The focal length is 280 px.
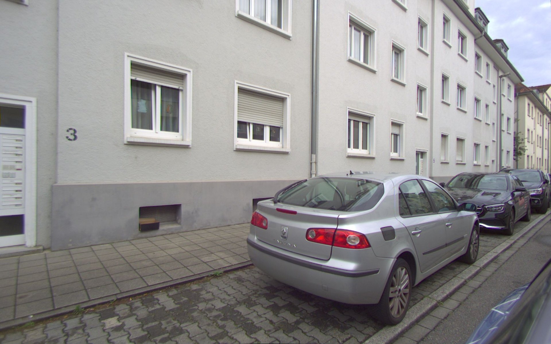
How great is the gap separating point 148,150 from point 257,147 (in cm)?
261

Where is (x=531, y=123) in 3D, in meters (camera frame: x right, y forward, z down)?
(30.71, 33.75, -5.15)

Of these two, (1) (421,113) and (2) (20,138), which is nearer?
(2) (20,138)

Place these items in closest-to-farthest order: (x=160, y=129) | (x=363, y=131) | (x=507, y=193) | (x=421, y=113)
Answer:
(x=160, y=129), (x=507, y=193), (x=363, y=131), (x=421, y=113)

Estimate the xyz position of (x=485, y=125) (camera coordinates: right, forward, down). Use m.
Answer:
(15.73, 20.98, -3.09)

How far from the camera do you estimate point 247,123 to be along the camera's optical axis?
23.9 feet

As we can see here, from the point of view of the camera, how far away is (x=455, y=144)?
16221 mm

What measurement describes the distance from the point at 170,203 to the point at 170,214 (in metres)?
0.40

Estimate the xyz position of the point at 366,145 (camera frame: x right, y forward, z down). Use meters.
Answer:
(3.57, 10.71, -0.85)

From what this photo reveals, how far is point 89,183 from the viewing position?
4.84m

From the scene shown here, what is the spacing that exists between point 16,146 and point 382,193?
5.46 m

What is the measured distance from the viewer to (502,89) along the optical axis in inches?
961

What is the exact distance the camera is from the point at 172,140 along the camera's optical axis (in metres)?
5.75

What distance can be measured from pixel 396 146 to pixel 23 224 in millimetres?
12344

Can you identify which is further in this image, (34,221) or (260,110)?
(260,110)

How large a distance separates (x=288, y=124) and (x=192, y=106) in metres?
2.85

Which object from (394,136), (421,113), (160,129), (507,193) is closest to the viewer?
(160,129)

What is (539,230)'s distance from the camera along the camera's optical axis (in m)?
7.21

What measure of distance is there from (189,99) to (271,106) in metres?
2.42

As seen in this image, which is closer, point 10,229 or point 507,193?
point 10,229

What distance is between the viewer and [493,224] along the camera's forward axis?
6.36 m

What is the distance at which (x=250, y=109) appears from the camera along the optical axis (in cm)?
728

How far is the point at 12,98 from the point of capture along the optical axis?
4.32 m
